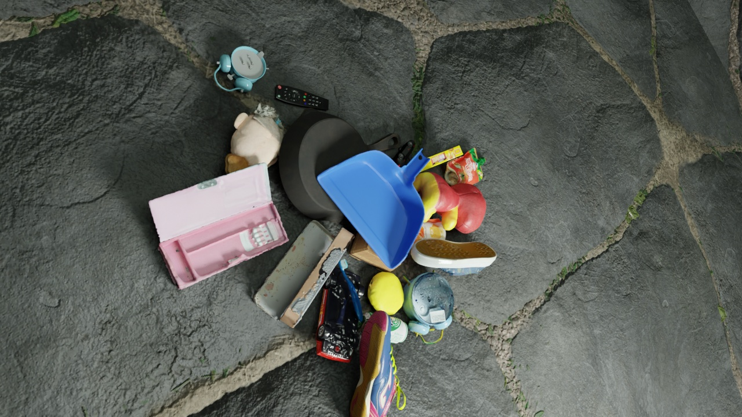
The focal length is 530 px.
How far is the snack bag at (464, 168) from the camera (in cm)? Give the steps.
Opposite edges: (446, 163), (484, 163)
True size across the line of sight ≈ 9.7 cm
Size in the image = 484 - 446 = 38 px
Distance = focal length × true size / size in the image = 530 × 9.7 / 38 = 135.3 cm
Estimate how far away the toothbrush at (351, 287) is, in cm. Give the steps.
Opposite edges: (341, 259), (363, 321)
True size across the line of sight ≈ 13.2 cm
Size in the image = √((363 - 341)² + (321 - 259)²) = 66 px
Distance = focal length × true size / size in the image = 530 × 13.2 / 66 = 106.0 cm
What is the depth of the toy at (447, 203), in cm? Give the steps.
Opposite edges: (413, 185), (486, 208)
True size across the line of sight ≈ 18.0 cm
Size in the image = √((486 - 413)² + (208 - 185)²) = 77 px
Distance = focal length × true size / size in the image = 530 × 18.0 / 77 = 123.9 cm
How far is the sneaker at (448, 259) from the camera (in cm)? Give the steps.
Opposite edges: (410, 253), (495, 260)
True size across the line of sight ≈ 19.8 cm
Size in the image = √((495 - 410)² + (260 - 253)²) = 85 px
Distance = focal length × true size / size in the image = 530 × 19.8 / 85 = 123.5 cm
